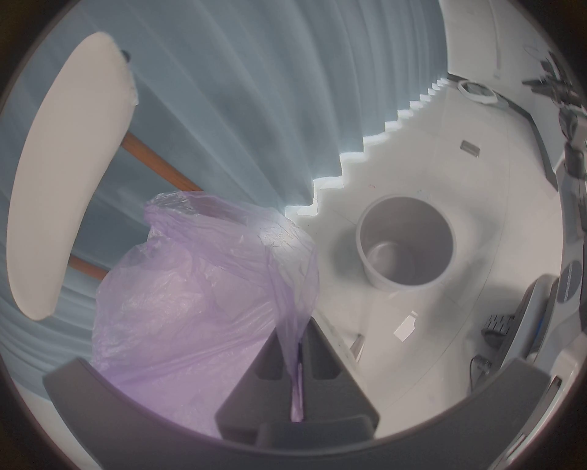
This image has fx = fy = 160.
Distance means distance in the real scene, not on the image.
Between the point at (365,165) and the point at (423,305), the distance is 77.8 cm.
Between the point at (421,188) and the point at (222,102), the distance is 89.2 cm.
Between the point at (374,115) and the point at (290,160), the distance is 66.9 cm.
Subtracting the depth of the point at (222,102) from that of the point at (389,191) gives 33.2 cm.
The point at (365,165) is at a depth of 84.0 cm.
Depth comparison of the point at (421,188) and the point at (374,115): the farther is the point at (374,115).
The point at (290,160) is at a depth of 59.4 cm.
